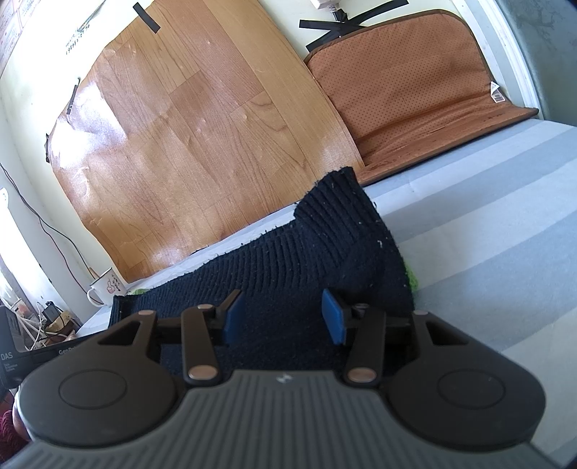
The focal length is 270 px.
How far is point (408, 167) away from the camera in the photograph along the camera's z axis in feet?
1.176

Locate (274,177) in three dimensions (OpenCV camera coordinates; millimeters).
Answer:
(-27, -122, 519)

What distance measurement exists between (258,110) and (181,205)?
0.849ft

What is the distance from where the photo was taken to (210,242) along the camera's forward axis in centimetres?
58.8

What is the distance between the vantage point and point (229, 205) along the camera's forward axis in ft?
1.806

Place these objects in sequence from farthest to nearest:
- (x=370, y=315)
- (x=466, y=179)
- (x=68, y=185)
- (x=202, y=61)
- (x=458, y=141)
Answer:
(x=68, y=185) → (x=202, y=61) → (x=458, y=141) → (x=466, y=179) → (x=370, y=315)

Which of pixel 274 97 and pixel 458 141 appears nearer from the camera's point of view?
pixel 458 141

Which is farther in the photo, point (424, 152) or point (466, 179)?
point (424, 152)

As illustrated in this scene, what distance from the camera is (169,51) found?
1.292 feet

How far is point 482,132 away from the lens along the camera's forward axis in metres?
0.313

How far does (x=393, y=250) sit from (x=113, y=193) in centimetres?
62.7

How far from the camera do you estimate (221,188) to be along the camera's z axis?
1.752 ft

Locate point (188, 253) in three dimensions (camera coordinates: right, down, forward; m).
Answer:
(-0.235, 0.032, 0.603)

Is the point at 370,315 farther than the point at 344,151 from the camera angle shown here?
No

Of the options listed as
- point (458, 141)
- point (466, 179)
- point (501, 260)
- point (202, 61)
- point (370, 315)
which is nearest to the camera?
point (370, 315)

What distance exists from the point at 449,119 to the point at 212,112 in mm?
450

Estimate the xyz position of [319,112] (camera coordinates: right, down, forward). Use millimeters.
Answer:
(56, -233, 451)

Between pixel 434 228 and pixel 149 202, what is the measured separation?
55.9cm

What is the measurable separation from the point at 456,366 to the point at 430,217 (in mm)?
224

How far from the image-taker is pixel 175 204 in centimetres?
55.1

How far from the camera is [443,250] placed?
20.3cm

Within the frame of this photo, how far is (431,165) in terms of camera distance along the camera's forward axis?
1.076 feet

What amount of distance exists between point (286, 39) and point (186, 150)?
293 mm
